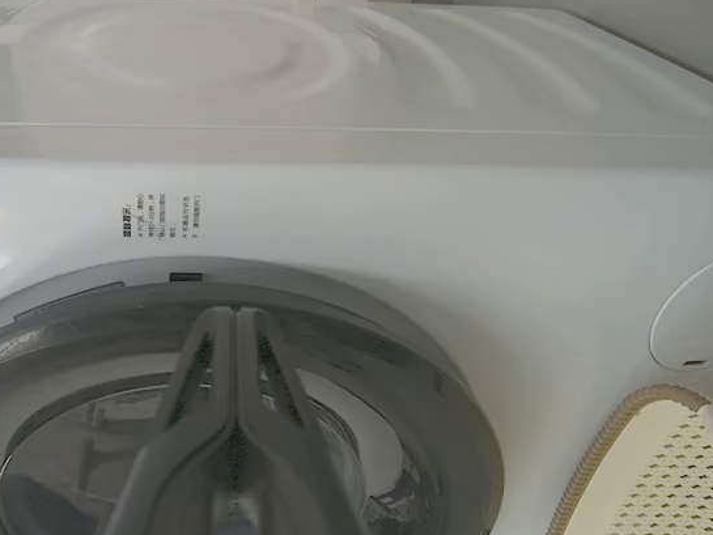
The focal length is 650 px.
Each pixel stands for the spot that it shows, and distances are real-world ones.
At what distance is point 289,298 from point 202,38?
0.884 feet

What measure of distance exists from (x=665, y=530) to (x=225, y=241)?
44.8cm

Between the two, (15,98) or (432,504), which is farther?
(432,504)

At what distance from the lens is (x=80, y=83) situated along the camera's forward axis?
39.9 centimetres

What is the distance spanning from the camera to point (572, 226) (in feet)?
1.344

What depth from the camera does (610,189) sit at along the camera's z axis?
15.71 inches

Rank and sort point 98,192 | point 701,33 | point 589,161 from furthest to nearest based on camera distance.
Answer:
point 701,33 > point 589,161 > point 98,192

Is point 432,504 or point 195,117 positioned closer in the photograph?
point 195,117

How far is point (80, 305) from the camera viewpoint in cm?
33.4

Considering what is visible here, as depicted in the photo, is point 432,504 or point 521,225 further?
point 432,504

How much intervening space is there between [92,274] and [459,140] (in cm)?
23.1

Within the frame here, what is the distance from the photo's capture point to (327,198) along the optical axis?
1.184 ft

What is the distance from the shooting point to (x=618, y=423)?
510 millimetres

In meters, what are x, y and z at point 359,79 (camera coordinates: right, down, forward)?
(0.004, -0.134, 0.457)

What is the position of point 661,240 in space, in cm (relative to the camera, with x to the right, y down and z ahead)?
(18.3, -1.8, 43.1)

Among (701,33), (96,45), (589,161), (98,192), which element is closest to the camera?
(98,192)

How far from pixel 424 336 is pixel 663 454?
245 mm

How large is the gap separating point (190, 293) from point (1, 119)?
156 mm

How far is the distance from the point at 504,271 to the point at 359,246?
0.095m

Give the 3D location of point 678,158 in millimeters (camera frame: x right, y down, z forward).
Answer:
(185, -64, 410)

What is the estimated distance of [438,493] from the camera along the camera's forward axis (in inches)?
18.58

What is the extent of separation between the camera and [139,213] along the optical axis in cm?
34.0

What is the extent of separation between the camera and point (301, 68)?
464mm
